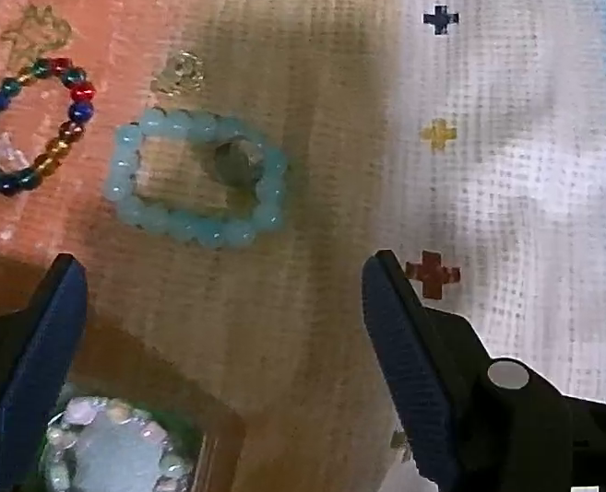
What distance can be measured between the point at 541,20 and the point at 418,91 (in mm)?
71

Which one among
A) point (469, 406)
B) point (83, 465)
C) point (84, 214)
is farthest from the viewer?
point (84, 214)

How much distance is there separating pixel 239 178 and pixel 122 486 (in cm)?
12.5

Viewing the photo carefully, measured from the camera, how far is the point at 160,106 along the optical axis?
0.225 m

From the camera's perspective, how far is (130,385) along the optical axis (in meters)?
0.198

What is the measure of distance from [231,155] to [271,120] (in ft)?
0.072

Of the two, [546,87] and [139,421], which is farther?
[546,87]

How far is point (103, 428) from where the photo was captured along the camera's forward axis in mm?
189

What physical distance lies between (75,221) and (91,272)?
0.073 feet

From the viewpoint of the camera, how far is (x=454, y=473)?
0.075m

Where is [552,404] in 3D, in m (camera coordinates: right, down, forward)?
(0.038, 0.025, 0.078)

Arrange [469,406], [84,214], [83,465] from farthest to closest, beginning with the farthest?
[84,214] > [83,465] > [469,406]

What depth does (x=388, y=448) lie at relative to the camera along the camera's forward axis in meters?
0.184

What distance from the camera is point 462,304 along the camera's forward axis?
0.646 feet

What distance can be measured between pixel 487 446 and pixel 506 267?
135 millimetres

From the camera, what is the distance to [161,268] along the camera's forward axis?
0.207 meters

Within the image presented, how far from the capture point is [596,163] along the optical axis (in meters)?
0.209

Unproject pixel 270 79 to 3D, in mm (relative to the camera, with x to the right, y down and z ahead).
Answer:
(-13, -68, 227)

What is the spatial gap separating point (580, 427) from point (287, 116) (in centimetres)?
17.2

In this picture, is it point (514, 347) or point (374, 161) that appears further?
point (374, 161)

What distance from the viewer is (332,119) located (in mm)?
221

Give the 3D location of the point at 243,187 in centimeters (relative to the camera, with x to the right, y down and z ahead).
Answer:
(-2.2, -2.2, 21.4)

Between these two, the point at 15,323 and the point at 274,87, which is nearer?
the point at 15,323
